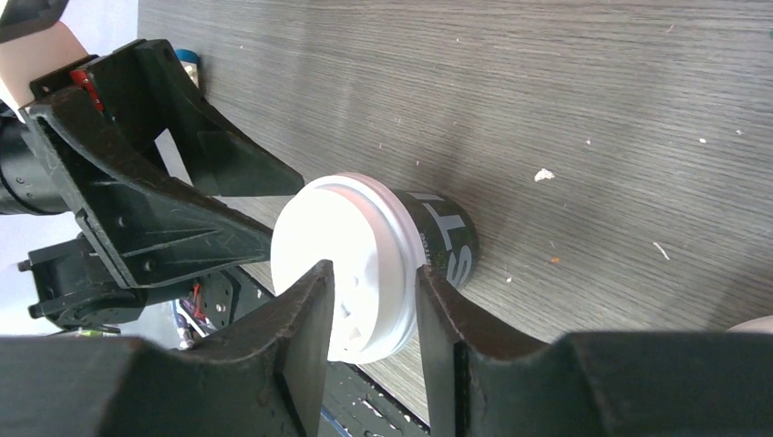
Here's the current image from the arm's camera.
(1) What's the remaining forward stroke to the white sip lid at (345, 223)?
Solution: Close to 2.4cm.
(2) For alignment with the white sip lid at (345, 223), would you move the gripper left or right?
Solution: Left, I think.
